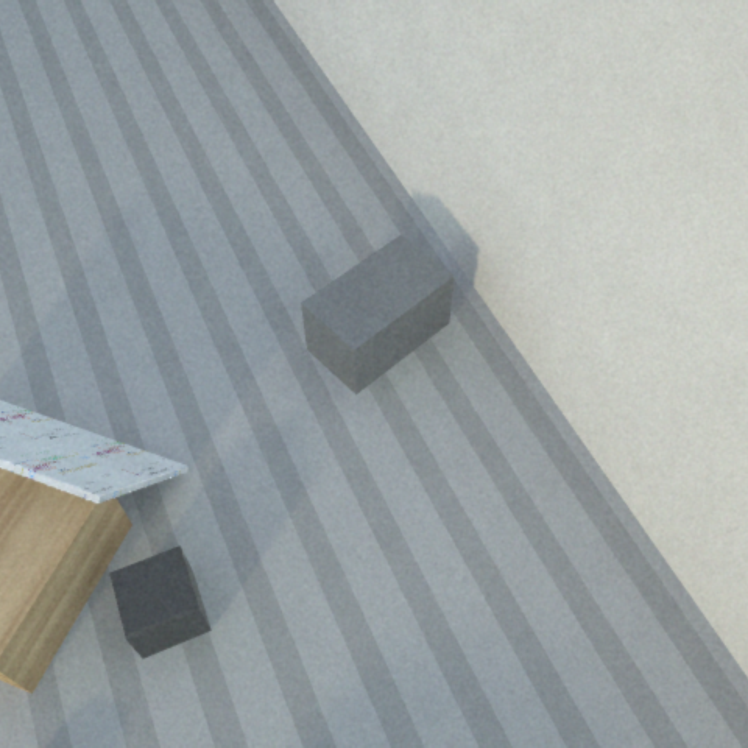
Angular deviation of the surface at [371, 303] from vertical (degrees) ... 90°
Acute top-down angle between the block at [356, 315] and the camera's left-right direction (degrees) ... 43°
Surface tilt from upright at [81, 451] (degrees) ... 39°
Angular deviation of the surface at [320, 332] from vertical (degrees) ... 1°
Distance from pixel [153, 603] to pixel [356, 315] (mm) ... 180 mm
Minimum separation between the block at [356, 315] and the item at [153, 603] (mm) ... 132 mm
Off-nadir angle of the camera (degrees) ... 35°
